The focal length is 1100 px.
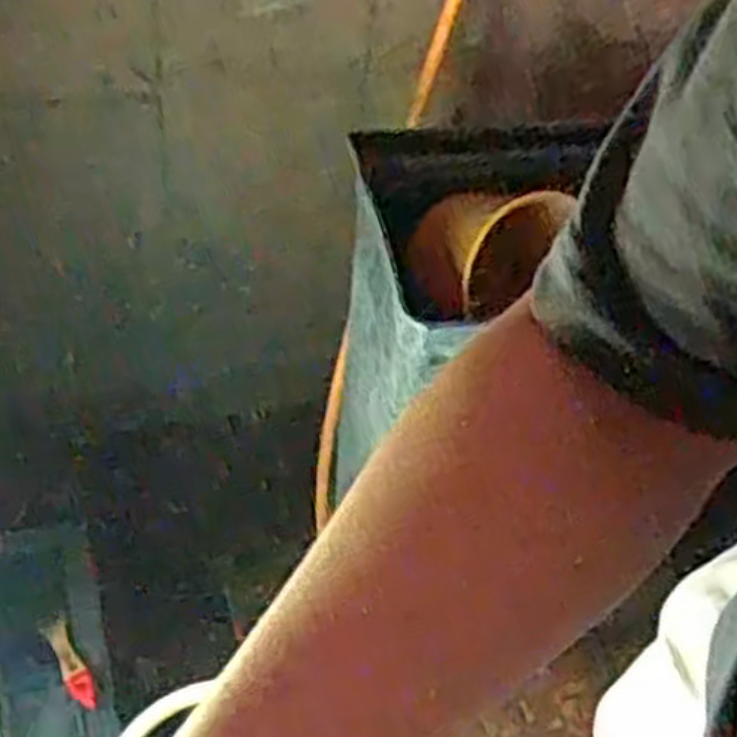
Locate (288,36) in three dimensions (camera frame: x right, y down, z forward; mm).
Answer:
(-74, -304, 1019)

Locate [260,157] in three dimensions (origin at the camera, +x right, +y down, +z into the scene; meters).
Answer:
(-0.113, -0.220, 1.152)

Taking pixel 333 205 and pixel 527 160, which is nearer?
pixel 527 160

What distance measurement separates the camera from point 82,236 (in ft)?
3.81

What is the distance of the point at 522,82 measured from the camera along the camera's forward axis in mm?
1095

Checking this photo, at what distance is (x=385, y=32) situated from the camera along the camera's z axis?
1.07m

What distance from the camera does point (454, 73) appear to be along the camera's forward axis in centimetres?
102.9

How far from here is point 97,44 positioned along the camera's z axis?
97.7cm

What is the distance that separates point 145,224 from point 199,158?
0.339 ft

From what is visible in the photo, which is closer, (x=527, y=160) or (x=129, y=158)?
(x=527, y=160)

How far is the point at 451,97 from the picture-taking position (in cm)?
105.3

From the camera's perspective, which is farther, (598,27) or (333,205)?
(333,205)

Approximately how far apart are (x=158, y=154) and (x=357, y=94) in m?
0.21

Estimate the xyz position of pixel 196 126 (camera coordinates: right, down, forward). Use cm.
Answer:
(-16.9, -23.7, 108.1)

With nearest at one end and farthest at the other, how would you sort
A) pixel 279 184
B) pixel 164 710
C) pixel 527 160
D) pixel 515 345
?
pixel 515 345 → pixel 164 710 → pixel 527 160 → pixel 279 184

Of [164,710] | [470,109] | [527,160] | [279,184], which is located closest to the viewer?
[164,710]

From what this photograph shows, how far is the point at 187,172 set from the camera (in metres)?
1.13

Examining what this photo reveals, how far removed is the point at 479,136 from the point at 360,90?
192mm

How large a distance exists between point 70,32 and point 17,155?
0.471 ft

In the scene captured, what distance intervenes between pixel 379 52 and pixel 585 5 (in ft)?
0.66

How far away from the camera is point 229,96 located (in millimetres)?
1060

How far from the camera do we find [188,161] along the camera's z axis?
1.12 meters

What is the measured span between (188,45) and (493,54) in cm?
28.4
